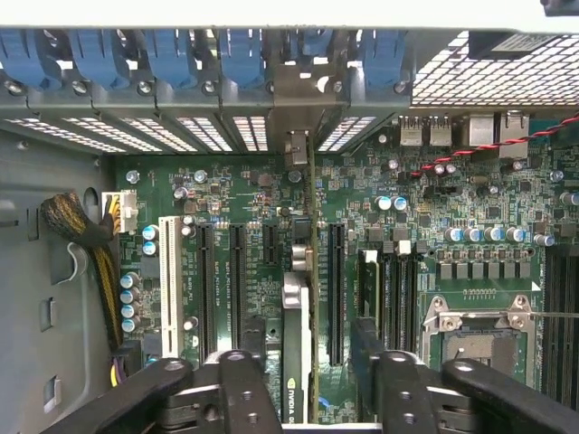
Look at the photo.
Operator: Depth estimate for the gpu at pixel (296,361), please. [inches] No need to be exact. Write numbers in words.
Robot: six inches
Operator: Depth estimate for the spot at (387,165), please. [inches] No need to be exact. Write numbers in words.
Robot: nine inches
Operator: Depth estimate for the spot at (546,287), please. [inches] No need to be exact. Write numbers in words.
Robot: nine inches
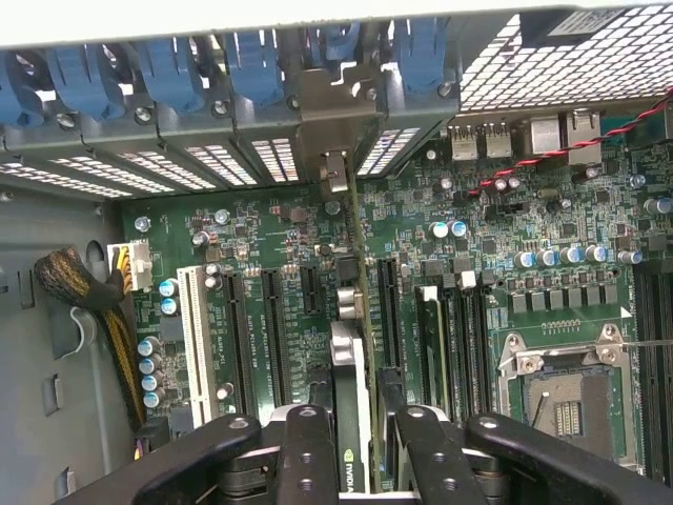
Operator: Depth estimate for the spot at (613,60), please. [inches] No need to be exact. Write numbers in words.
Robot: six inches
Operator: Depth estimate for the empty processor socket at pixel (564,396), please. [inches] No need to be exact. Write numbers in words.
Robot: nine inches
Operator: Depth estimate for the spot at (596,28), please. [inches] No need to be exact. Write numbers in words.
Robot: four inches
